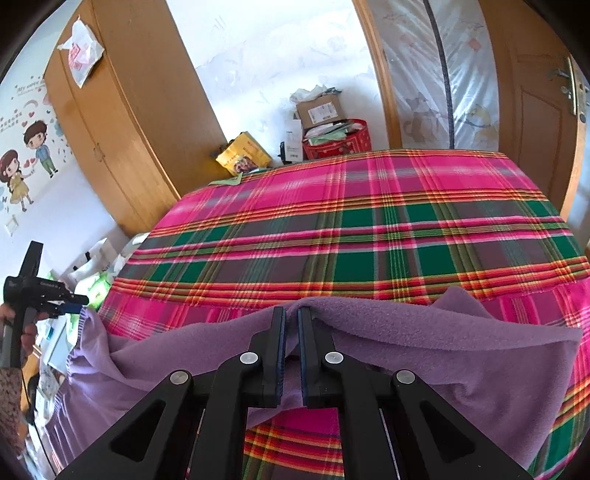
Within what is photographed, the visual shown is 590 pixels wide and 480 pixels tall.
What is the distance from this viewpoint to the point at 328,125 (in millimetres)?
923

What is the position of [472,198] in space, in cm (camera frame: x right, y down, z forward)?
(23.0, -7.2, 22.0)

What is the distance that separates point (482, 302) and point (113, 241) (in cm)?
186.8

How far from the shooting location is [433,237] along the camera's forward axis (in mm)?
201

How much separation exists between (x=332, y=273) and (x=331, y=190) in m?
0.16

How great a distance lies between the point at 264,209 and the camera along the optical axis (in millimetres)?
339

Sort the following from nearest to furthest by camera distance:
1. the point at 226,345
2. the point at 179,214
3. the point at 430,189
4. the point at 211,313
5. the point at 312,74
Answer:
the point at 226,345
the point at 211,313
the point at 430,189
the point at 179,214
the point at 312,74

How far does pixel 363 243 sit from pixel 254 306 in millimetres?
126

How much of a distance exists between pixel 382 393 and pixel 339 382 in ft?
0.05

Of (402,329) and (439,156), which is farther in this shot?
(439,156)

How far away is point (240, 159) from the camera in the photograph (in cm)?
116.5

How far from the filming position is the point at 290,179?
385mm

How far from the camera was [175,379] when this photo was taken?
0.06m

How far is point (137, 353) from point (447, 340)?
249 mm

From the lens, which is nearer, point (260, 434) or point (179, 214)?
point (260, 434)

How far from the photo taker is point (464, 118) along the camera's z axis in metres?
0.93

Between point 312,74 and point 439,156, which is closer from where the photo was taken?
point 439,156

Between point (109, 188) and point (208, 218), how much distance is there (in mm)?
1212

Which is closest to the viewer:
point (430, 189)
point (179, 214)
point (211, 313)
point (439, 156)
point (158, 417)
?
point (158, 417)

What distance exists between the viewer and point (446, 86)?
845 millimetres

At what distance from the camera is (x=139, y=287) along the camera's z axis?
0.986 ft

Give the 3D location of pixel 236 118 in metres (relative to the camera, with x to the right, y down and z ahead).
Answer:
(-0.345, -0.803, 1.143)

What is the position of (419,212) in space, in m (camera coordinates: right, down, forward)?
(0.145, -0.049, 0.233)
